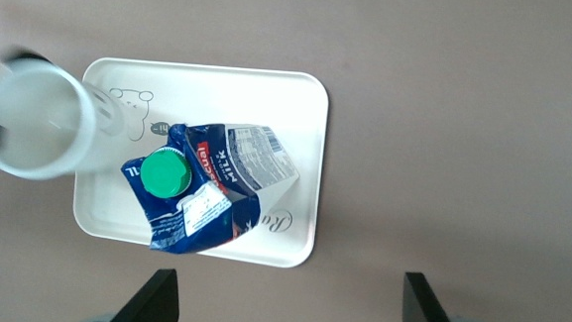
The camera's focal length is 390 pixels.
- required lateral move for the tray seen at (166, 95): Left
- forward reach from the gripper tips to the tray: 316 millimetres
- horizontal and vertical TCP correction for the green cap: 89 millimetres left and 31 millimetres up
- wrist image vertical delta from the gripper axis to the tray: 81 millimetres up
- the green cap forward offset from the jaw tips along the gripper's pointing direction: 92 millimetres
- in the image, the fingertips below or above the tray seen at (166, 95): Below
